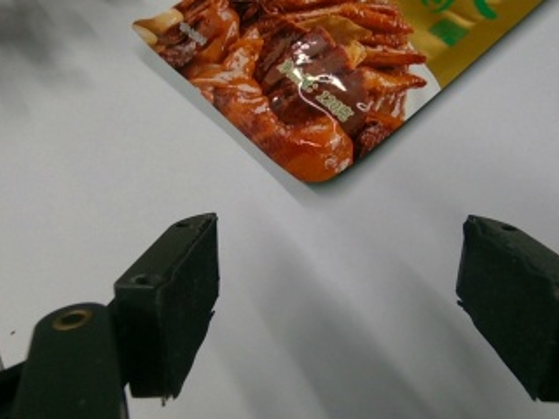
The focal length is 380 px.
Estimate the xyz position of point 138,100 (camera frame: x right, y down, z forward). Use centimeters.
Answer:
(-7.5, -5.8, 20.7)

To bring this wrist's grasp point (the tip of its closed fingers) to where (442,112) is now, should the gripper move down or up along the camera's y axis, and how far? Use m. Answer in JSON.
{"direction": "up", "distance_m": 0.046}

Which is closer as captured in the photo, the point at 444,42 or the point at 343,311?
the point at 343,311

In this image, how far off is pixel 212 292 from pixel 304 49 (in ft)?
0.416

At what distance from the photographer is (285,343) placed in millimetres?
124

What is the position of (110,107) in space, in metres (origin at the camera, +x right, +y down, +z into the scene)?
(-0.091, -0.055, 0.210)

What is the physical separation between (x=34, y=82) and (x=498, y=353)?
27.9 centimetres

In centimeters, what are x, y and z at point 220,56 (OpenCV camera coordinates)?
(-2.9, -7.6, 19.1)

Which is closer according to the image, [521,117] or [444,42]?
[521,117]

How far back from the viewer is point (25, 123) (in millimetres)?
223

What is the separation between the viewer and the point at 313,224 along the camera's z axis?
14.2 cm

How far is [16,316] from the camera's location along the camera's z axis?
0.157m

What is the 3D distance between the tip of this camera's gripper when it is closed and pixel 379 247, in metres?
0.028

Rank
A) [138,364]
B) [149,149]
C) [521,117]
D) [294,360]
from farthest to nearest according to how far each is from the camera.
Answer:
[149,149] → [521,117] → [294,360] → [138,364]

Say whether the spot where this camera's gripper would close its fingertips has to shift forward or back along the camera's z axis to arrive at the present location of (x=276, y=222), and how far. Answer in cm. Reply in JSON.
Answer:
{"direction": "forward", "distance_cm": 3.5}

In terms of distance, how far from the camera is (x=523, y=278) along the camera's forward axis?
7.0cm

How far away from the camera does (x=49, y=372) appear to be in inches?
2.13

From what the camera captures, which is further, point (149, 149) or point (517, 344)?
point (149, 149)

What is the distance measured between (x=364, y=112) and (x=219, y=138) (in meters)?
0.067

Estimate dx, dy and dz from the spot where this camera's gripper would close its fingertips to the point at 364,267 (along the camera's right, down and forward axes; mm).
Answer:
(14, 14, 17)

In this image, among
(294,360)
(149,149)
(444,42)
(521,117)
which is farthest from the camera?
(149,149)

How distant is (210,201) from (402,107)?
0.291 ft

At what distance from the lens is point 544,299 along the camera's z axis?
6.5 centimetres

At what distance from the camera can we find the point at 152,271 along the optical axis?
0.070 meters

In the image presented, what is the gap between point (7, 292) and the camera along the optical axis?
0.164 metres

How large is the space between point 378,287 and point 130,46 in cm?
20.8

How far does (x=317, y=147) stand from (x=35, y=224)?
0.438ft
